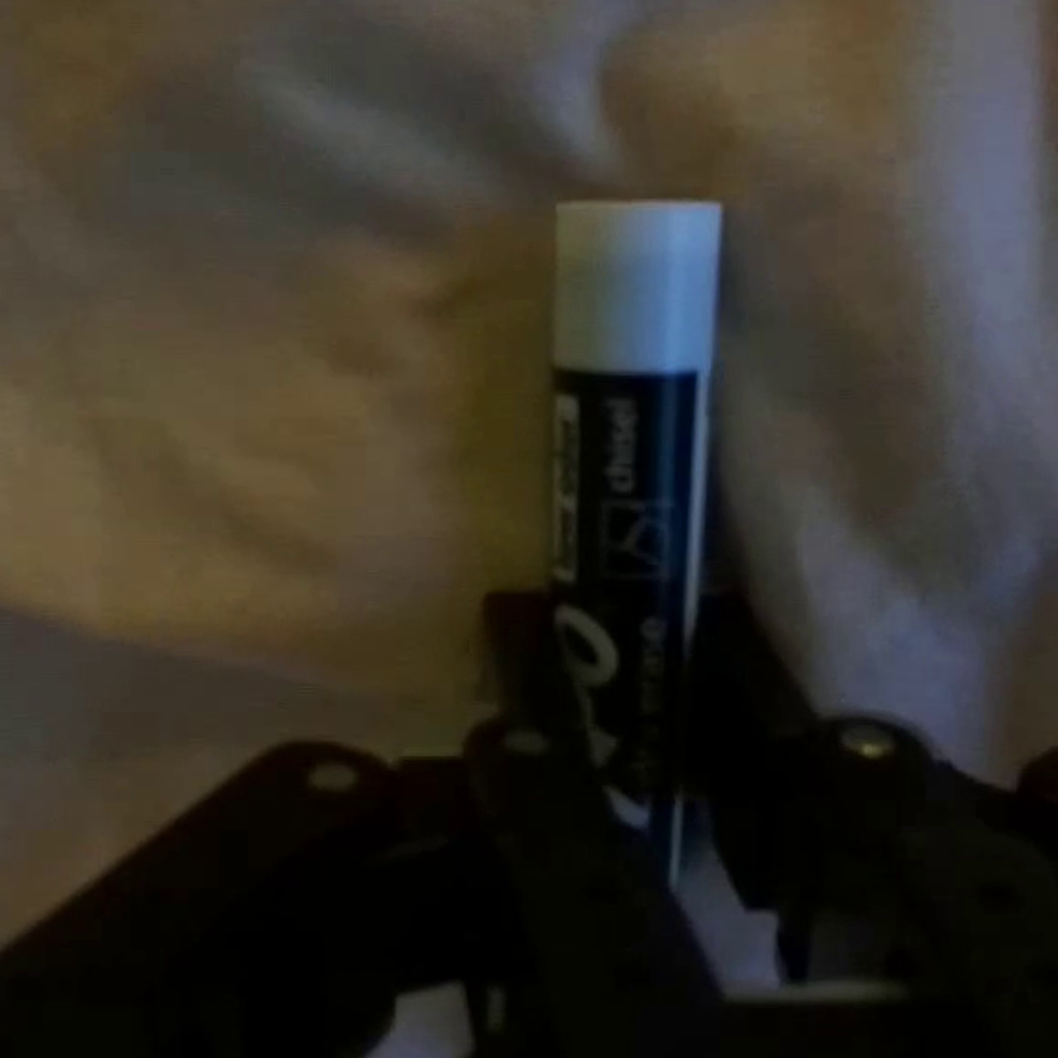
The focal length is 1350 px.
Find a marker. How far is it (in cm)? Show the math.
Position in the image: (633, 455)
Edge pixels: (553, 531), (706, 537)
Size in pixels = √((706 - 553)² + (537 - 531)²) = 153 px
Real size ≈ 1.7 cm
Depth = focal length · real size / size in pixels = 1350 · 1.7 / 153 = 15.0 cm
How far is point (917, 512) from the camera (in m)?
0.157
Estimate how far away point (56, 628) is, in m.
0.203
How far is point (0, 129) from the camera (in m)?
0.182
